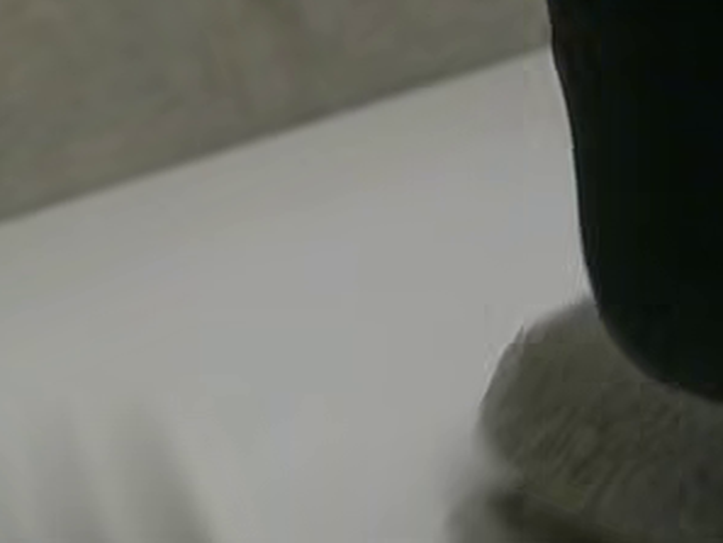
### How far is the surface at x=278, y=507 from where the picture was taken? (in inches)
12.1 in

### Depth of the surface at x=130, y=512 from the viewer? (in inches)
12.6 in

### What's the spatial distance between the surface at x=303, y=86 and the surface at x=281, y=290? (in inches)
12.0 in

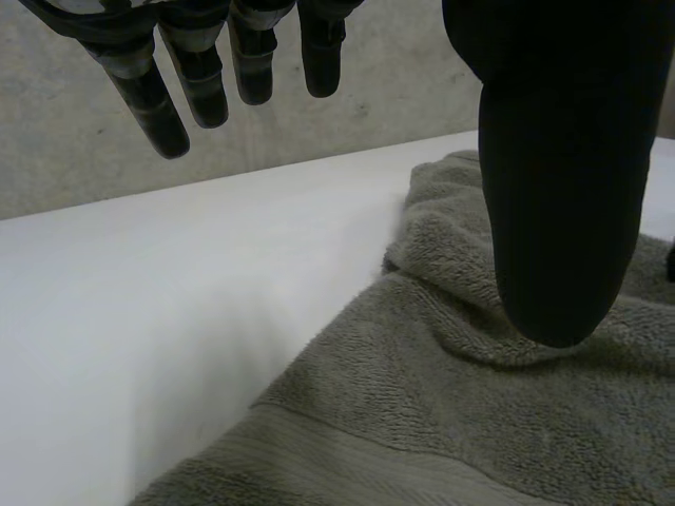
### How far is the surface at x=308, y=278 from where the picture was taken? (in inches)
14.2 in

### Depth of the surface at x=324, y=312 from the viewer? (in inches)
12.4 in

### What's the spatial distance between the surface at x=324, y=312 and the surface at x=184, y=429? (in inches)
5.0 in

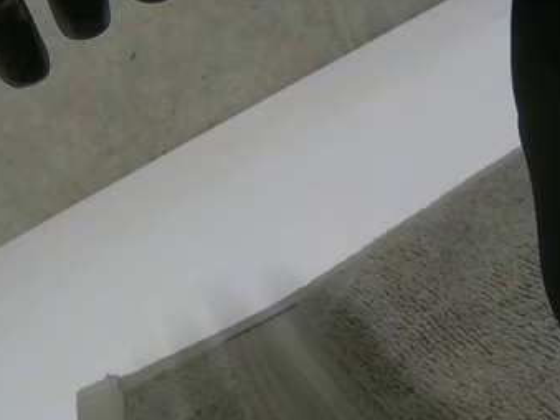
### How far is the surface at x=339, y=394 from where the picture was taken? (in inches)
9.2 in

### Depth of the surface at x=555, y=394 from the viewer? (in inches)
7.5 in

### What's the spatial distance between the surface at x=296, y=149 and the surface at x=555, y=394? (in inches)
13.0 in

